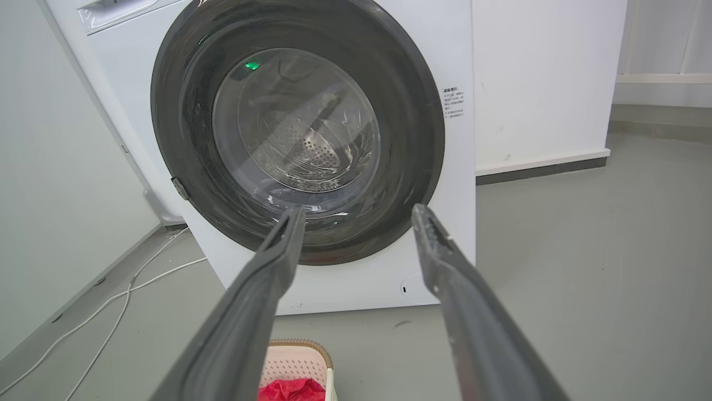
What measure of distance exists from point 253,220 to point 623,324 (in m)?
0.815

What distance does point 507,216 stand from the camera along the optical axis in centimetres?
95.3

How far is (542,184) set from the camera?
3.508 ft

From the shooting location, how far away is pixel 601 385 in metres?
0.471

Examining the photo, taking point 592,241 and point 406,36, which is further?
point 592,241

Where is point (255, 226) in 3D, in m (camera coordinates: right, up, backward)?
(-0.201, -0.060, -0.559)

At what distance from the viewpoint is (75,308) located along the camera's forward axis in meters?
1.030

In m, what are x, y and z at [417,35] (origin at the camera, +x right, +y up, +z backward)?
(0.092, 0.232, -0.388)

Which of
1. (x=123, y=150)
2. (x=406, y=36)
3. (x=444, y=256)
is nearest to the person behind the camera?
(x=444, y=256)

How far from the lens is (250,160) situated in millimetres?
533

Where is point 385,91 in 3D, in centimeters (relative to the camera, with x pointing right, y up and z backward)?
(4.7, 15.6, -39.9)

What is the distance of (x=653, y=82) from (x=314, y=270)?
1.492m

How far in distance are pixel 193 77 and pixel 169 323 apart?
80.9 centimetres

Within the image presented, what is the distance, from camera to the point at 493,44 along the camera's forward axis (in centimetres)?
86.3

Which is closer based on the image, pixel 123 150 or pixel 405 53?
pixel 405 53

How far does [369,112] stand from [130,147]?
1.301 m

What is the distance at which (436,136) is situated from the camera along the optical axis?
1.335ft

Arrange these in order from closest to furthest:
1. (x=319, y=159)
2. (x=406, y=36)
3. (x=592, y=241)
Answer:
(x=406, y=36) < (x=319, y=159) < (x=592, y=241)

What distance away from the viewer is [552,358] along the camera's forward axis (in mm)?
534

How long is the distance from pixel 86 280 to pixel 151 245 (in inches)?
13.57

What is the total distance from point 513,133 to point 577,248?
18.00 inches

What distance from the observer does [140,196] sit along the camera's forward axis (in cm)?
127.5
